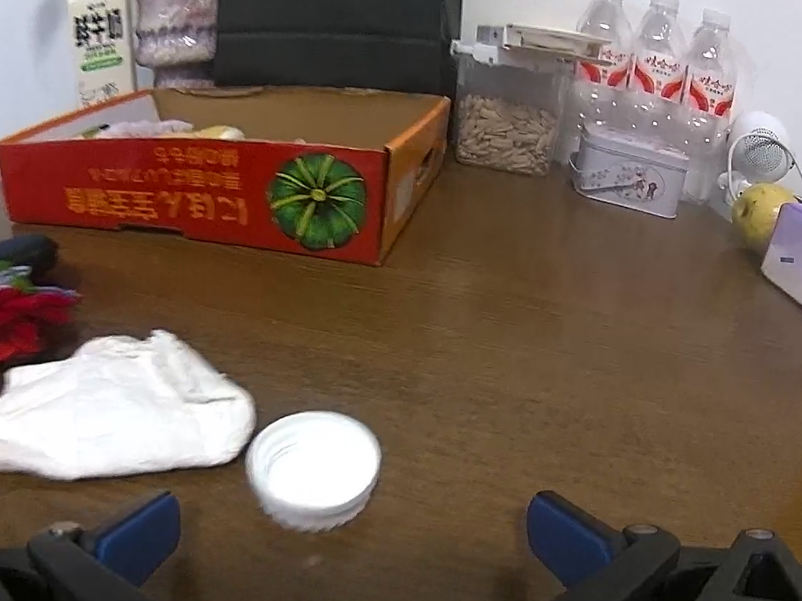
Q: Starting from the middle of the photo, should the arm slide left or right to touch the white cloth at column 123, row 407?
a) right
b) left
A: b)
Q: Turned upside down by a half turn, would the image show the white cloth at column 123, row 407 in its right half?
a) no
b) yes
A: b)
